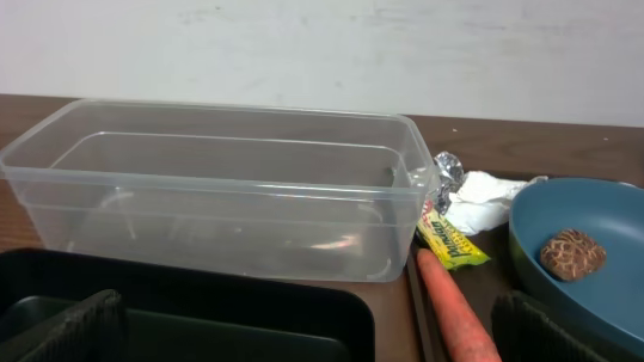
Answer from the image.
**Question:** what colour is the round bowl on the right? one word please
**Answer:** blue

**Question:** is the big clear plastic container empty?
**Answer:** yes, the clear container looks empty.

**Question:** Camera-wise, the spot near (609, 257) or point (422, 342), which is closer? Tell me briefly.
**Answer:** Point (422, 342) is closest.

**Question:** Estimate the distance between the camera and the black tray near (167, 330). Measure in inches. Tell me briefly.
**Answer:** Close to 10.6 inches.

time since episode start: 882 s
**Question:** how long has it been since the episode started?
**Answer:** 882 seconds

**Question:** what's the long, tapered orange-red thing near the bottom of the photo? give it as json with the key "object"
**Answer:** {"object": "carrot"}

